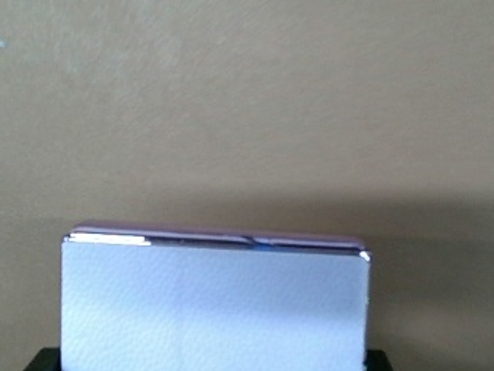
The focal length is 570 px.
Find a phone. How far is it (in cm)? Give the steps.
Pixel: (214, 345)
Endpoints: (62, 368), (363, 368)
Span in pixels = 363 − 62 = 301 px
Real span ≈ 7.3 cm
Distance = focal length × real span ÷ span in pixels = 570 × 7.3 ÷ 301 = 13.8 cm
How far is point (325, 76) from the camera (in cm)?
16.8
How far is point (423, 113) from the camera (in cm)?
16.6
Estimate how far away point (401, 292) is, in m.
0.170
